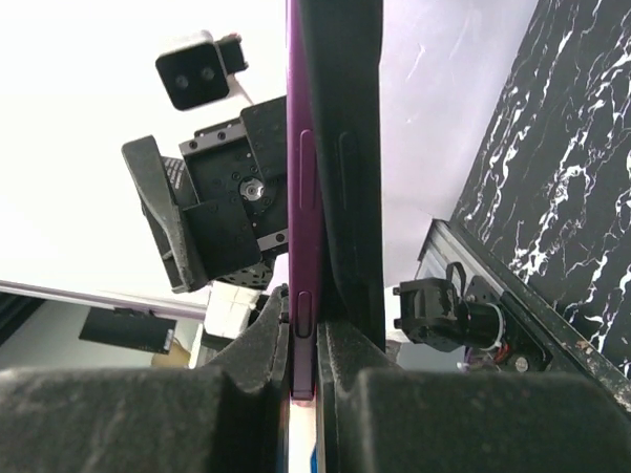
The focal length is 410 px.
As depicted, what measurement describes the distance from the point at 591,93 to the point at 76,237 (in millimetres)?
861

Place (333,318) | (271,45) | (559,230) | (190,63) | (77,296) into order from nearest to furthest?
(333,318) < (190,63) < (559,230) < (271,45) < (77,296)

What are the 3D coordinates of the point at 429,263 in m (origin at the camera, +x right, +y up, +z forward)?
(0.230, -0.055, 0.830)

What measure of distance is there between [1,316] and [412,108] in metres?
3.434

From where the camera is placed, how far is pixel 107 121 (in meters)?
0.701

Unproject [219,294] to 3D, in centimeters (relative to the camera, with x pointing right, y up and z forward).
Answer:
(-12.4, -7.5, 53.2)

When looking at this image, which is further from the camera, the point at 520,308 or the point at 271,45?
the point at 271,45

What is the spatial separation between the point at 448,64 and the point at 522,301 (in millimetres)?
422

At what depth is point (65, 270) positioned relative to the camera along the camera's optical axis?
31.95 inches

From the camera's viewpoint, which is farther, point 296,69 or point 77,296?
point 77,296

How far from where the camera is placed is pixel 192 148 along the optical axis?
27.7cm

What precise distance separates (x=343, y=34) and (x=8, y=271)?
95.1 centimetres

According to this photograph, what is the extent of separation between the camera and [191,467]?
2.9cm

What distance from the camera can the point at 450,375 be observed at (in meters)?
0.034

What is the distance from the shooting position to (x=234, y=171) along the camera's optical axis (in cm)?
28.5

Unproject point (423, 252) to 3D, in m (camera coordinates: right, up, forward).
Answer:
(0.225, -0.033, 0.860)

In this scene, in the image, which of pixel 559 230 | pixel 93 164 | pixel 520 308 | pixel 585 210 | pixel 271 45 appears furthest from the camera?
pixel 93 164

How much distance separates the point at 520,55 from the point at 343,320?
706 mm

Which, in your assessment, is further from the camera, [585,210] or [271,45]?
[271,45]

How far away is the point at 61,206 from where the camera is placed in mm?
757

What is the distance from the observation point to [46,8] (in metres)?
0.629

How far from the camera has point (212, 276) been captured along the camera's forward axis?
0.266m

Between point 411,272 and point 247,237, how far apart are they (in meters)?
0.660
